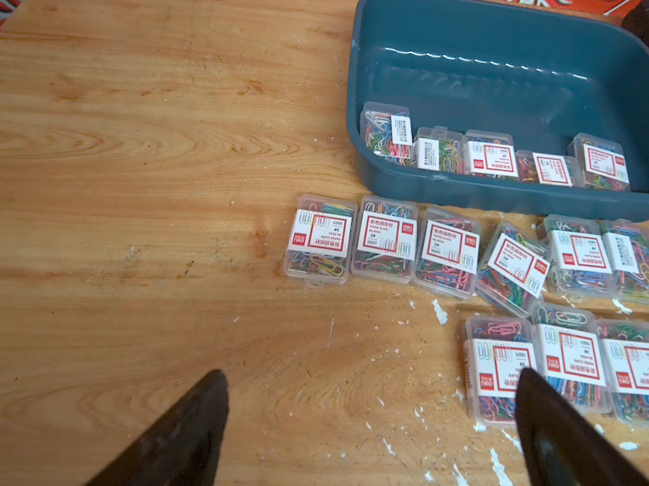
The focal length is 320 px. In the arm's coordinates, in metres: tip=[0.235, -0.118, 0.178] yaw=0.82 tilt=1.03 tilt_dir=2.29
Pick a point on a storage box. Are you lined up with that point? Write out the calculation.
Storage box: pixel (526, 206)
Spot straight below the gripper: (335, 403)
Offset right in the image ≈ 0.161 m
Offset up in the image ≈ 0.142 m
Image right, in the arm's axes = (cos(yaw), sin(yaw)) = (cos(0.82), sin(0.82)) = (0.682, 0.731)
Image up, in the arm's axes = (-sin(yaw), cos(yaw)) = (-0.731, 0.682)
Move = offset right × image right + offset up × image up = 0.161 × (0.682, 0.731) + 0.142 × (-0.731, 0.682) = (0.006, 0.215) m
New position = tip + move = (0.235, -0.118) + (0.006, 0.215) = (0.241, 0.097) m
Distance to move = √(0.006² + 0.215²) = 0.215 m
Lined up (within 0.02 m)? 0.215 ≥ 0.02, so no
